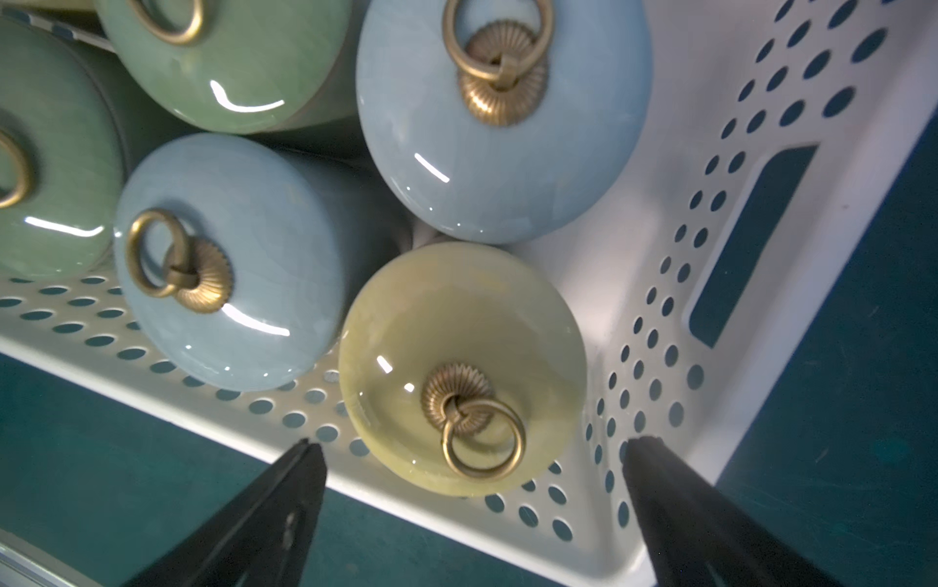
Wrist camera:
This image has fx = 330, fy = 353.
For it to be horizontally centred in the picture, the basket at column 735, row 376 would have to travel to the left.
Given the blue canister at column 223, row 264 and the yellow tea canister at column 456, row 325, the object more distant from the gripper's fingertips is the blue canister.
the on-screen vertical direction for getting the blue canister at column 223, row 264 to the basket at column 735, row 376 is down
